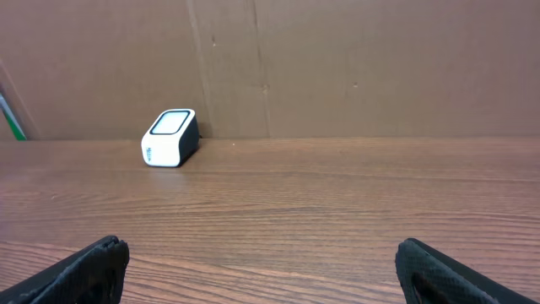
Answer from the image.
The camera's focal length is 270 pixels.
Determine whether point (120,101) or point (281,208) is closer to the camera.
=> point (281,208)
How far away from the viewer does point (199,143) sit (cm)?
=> 67.2
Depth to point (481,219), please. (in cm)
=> 34.4
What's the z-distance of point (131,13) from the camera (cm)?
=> 60.6
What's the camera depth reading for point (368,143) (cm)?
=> 57.4
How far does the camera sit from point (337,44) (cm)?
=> 53.4
